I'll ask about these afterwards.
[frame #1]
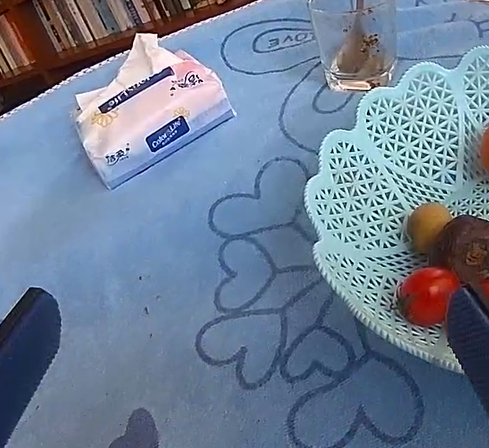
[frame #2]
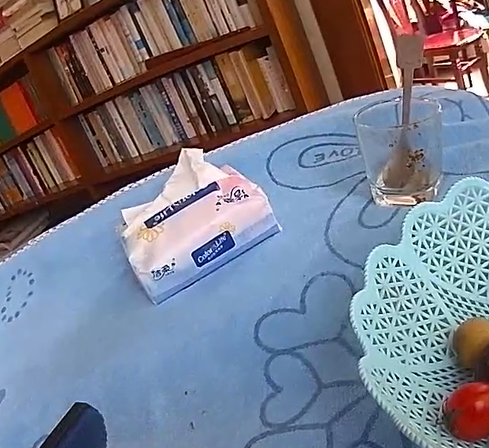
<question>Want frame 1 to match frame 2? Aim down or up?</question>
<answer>Up.</answer>
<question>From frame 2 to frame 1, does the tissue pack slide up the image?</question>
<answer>Yes.</answer>
